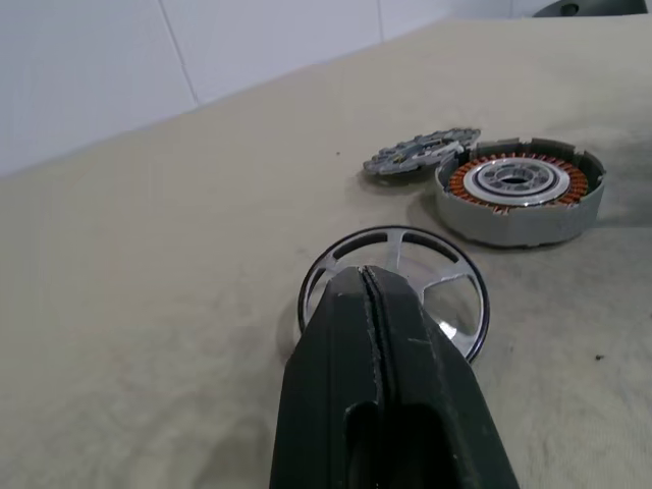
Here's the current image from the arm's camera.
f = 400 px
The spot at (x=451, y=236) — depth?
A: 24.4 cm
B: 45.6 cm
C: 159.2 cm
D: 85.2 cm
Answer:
A
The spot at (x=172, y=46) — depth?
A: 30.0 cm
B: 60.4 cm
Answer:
B
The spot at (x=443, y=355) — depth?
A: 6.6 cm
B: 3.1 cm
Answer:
A
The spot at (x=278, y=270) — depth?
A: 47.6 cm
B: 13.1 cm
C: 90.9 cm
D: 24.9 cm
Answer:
D
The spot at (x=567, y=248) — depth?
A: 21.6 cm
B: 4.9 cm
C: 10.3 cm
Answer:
A
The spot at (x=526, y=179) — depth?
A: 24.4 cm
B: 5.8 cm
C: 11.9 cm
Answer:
A
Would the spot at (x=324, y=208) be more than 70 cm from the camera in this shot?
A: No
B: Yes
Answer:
A
